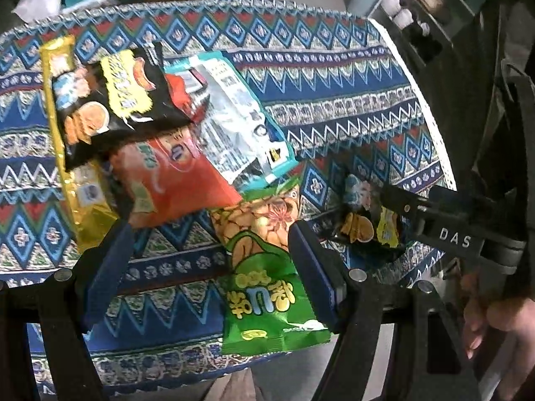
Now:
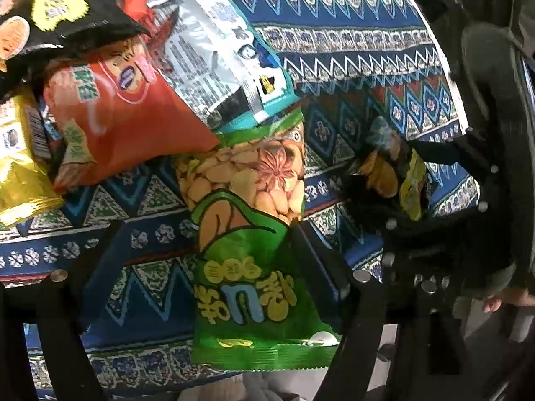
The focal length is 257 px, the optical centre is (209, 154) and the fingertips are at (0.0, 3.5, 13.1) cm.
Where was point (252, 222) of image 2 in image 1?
[265, 250]
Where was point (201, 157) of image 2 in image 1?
[230, 209]
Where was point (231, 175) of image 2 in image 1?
[252, 221]
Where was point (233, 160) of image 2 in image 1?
[252, 211]
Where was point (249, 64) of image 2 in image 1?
[262, 140]
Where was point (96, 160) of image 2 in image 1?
[157, 211]
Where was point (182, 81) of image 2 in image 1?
[214, 154]
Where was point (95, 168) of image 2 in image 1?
[155, 216]
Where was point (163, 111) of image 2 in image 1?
[205, 178]
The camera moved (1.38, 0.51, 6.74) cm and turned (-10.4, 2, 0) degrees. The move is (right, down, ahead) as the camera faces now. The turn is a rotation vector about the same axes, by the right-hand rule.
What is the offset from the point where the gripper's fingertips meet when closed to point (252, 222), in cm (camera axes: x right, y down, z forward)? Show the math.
Match in image 1: (265, 250)
Lens distortion: too large to triangulate
Estimated depth ≈ 10.5 cm
Right of the camera = (x − centre x) × depth ÷ focal length = (252 − 209) × 10.5 ÷ 257 = 1.8 cm
Down from the camera = (y − centre y) × depth ÷ focal length = (222 − 154) × 10.5 ÷ 257 = 2.8 cm
From the fingertips = (right, down, depth) − fingertips = (1.8, 2.8, 10.5) − (0.0, 3.5, 13.1) = (1.8, -0.7, -2.6) cm
Is that point where the fingertips would close? maybe
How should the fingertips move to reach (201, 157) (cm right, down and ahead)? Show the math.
Match in image 1: (230, 209)
Lens distortion: small
With the camera's turn undone = (230, 209) rotated by (10.4, -2, 0) degrees = (221, 161)
Shift in x = 221 − 201 = 20 px
Pixels from centre = 221 − 209 = 12 px
Depth = (focal length × move right − pixels from centre × move ahead) ÷ shift = (257 × 1.38 − 12 × 6.74) ÷ 20 = (354.66 − 80.88) ÷ 20 = 273.78 ÷ 20 = 13.7 cm
Right of the camera = (x − centre x) × depth ÷ focal length = (201 − 209) × 13.7 ÷ 257 = -0.4 cm
Down from the camera = (y − centre y) × depth ÷ focal length = (157 − 154) × 13.7 ÷ 257 = 0.2 cm
From the fingertips = (right, down, depth) − fingertips = (-0.4, 0.2, 13.7) − (0.0, 3.5, 13.1) = (-0.4, -3.3, 0.6) cm
Is that point where the fingertips would close? no
